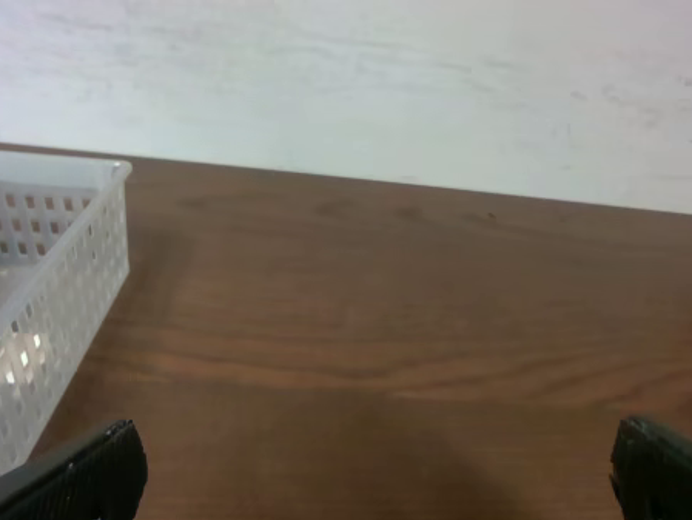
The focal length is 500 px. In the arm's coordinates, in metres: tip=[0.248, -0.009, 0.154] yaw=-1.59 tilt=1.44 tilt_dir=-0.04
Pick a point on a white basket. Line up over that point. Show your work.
White basket: at (5, 221)
Where the gripper would land: below the image
Gap right in the image ≈ -0.263 m
Gap up in the image ≈ 0.273 m
Image right, in the arm's axes = (cos(yaw), sin(yaw)) = (cos(-1.59), sin(-1.59)) = (-0.019, -1.000)
Image up, in the arm's axes = (-sin(yaw), cos(yaw)) = (1.000, -0.019)
Move = gap right × image right + gap up × image up = -0.263 × (-0.019, -1.000) + 0.273 × (1.000, -0.019) = (0.278, 0.258) m
Goal = tip + move = (0.248, -0.009) + (0.278, 0.258) = (0.526, 0.249) m
Distance to move = √(0.278² + 0.258²) = 0.379 m
Lined up before moving (within 0.02 m)? 0.379 ≥ 0.02, so no
